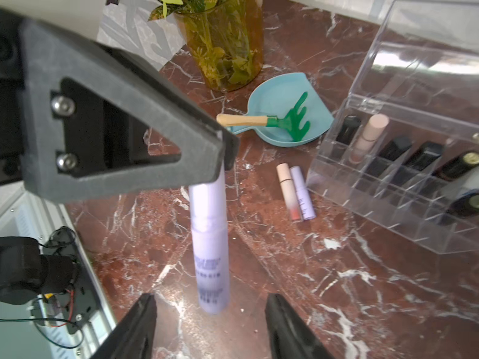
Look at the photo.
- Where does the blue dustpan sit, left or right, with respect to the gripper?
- Right.
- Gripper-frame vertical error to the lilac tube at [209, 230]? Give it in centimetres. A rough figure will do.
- 3 cm up.
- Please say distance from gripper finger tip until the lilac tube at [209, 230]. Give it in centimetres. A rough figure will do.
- Approx. 3 cm.
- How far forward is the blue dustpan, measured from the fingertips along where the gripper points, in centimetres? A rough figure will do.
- Approx. 38 cm.
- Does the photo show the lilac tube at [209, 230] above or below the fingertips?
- Above.
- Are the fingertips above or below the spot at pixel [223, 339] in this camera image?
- Above.
